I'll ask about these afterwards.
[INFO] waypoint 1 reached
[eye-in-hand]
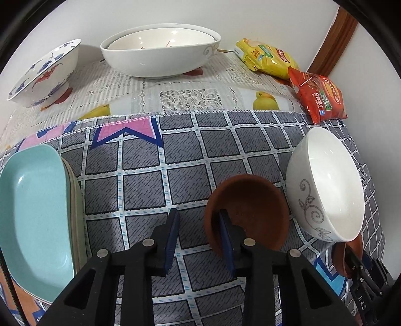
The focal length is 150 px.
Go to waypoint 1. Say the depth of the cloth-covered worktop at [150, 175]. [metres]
0.136
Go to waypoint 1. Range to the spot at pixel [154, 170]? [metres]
0.139
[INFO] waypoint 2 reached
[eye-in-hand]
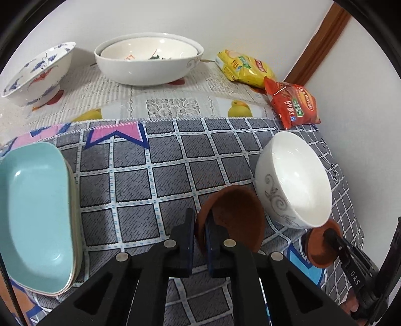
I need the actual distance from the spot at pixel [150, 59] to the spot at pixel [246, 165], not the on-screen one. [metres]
0.290
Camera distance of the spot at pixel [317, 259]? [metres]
0.152
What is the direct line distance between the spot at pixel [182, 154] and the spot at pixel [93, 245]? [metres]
0.138
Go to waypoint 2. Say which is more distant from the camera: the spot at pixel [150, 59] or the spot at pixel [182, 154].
spot at pixel [150, 59]
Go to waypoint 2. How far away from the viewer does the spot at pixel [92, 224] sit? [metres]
0.118
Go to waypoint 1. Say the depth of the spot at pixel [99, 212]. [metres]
0.115
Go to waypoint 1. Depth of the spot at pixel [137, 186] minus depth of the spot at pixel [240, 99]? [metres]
-0.064
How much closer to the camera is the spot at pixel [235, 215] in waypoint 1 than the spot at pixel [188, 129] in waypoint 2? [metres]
0.072
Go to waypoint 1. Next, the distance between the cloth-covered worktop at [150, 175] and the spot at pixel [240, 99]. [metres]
0.159
